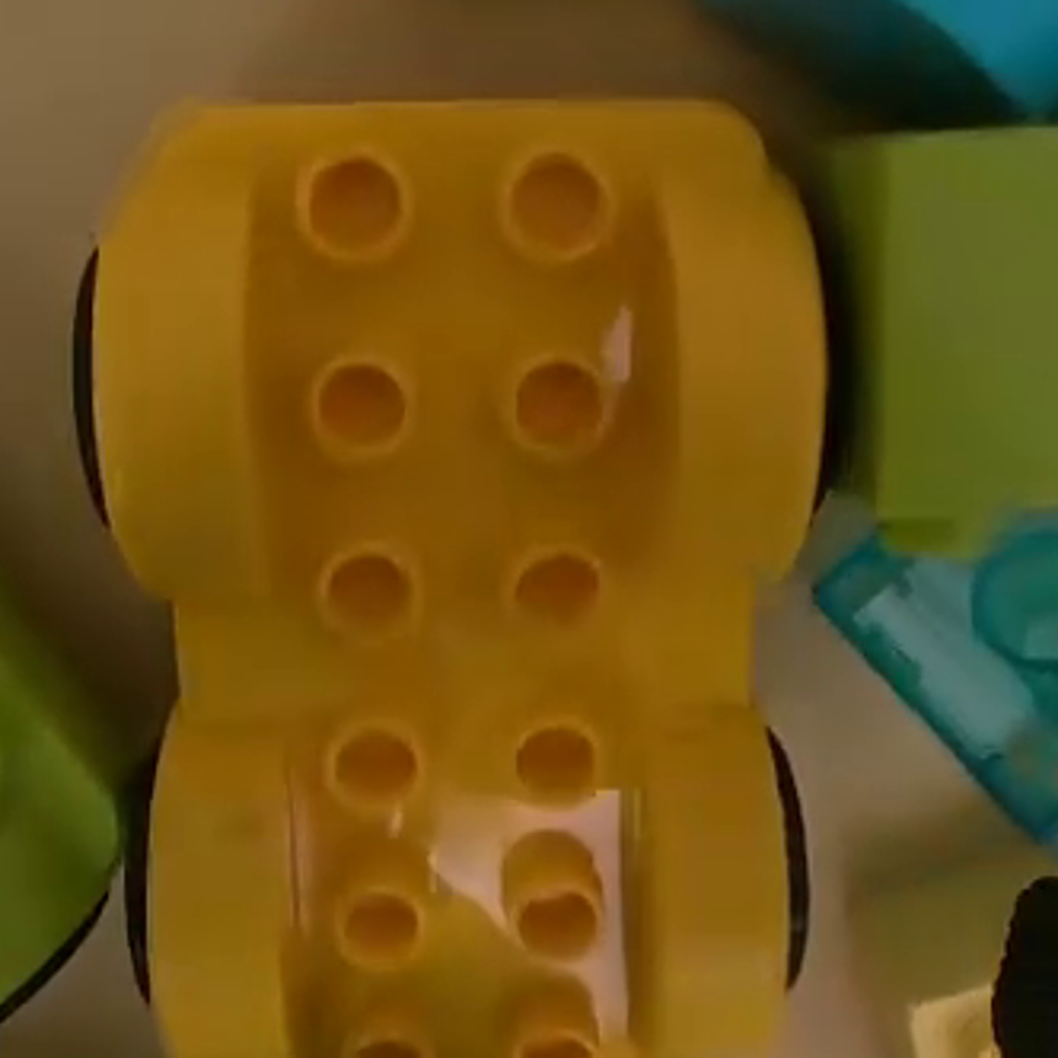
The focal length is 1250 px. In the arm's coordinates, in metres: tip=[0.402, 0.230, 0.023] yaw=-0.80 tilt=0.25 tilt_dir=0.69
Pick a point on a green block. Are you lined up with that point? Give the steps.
Green block: pixel (1046, 285)
Going straight down, the gripper lands at: (484, 840)
Gap right in the image ~ 0.043 m
Gap up in the image ~ 0.050 m
Image right, in the arm's axes = (cos(yaw), sin(yaw)) = (cos(-0.80), sin(-0.80)) = (0.697, -0.717)
Image up, in the arm's axes = (-sin(yaw), cos(yaw)) = (0.717, 0.697)
Move = gap right * image right + gap up * image up = 0.043 * (0.697, -0.717) + 0.050 * (0.717, 0.697) = (0.066, 0.004) m
New position = tip + move = (0.402, 0.230) + (0.066, 0.004) = (0.468, 0.234) m
Length of the move = sqrt(0.066**2 + 0.004**2) = 0.066 m
Lined up (within 0.02 m)? 0.066 >= 0.02, so no
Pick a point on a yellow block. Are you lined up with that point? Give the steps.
Yellow block: pixel (460, 380)
Going straight down, the gripper lands at: (484, 840)
Gap right in the image ~ -0.002 m
Gap up in the image ~ 0.042 m
Image right, in the arm's axes = (cos(yaw), sin(yaw)) = (cos(-0.80), sin(-0.80)) = (0.697, -0.717)
Image up, in the arm's axes = (-sin(yaw), cos(yaw)) = (0.717, 0.697)
Move = gap right * image right + gap up * image up = -0.002 * (0.697, -0.717) + 0.042 * (0.717, 0.697) = (0.029, 0.031) m
New position = tip + move = (0.402, 0.230) + (0.029, 0.031) = (0.431, 0.261) m
Length of the move = sqrt(0.029**2 + 0.031**2) = 0.042 m
Lined up (within 0.02 m)? 0.042 >= 0.02, so no
